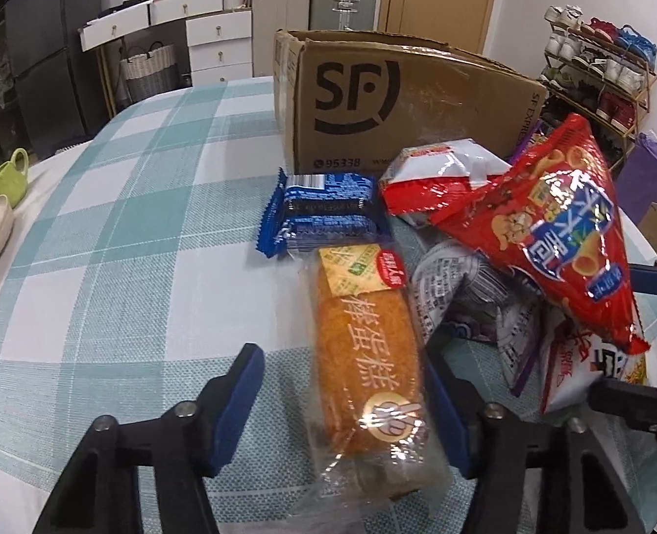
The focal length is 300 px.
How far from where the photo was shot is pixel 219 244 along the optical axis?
0.773 feet

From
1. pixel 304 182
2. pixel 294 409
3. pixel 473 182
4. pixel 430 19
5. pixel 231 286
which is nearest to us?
pixel 294 409

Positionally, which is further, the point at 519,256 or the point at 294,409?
the point at 294,409

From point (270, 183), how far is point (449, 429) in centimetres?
27.2

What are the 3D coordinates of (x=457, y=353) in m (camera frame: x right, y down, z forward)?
(0.086, 0.058, 0.182)

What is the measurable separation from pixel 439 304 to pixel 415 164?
8.9 cm

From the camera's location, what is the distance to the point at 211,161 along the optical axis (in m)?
0.32

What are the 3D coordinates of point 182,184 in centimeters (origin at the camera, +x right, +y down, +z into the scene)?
(-15.9, -9.0, 29.1)

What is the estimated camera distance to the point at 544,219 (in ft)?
0.37

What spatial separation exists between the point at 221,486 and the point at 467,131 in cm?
35.3

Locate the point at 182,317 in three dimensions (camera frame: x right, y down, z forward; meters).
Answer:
(-0.101, 0.035, 0.190)

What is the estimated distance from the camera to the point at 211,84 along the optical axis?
55.2 centimetres

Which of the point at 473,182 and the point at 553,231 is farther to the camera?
the point at 473,182

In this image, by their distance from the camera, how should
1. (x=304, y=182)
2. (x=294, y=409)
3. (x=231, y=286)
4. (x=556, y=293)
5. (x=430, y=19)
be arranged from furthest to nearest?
(x=430, y=19) > (x=304, y=182) > (x=231, y=286) > (x=294, y=409) > (x=556, y=293)

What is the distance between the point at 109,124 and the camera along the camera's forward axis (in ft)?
1.43

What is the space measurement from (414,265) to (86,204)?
1.212ft

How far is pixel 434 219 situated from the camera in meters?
0.16

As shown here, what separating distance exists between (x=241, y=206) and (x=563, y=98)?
8.386 feet

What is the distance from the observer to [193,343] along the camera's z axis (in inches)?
7.04

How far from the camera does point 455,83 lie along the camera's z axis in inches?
8.58

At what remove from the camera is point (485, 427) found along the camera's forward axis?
6.6cm

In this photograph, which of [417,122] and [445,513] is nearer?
[445,513]

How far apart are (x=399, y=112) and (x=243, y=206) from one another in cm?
16.5
